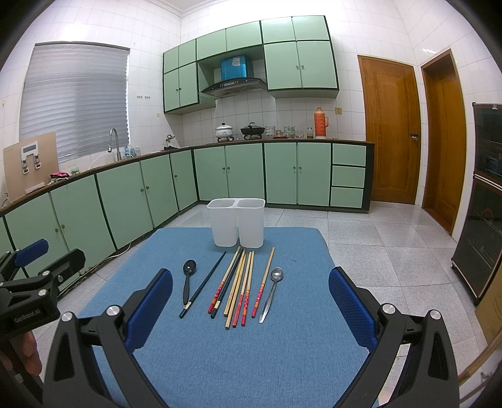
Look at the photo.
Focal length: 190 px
Prompt: If a tool sweeps the metal spoon located at (276, 275) leftward in the camera image, does the metal spoon located at (276, 275) get closer to the dark chopstick located at (194, 296)?
Response: yes

Prompt: If I drag the black spoon located at (190, 266) straight away from the metal spoon located at (276, 275), which way does it move in the image, left or right?
Response: left

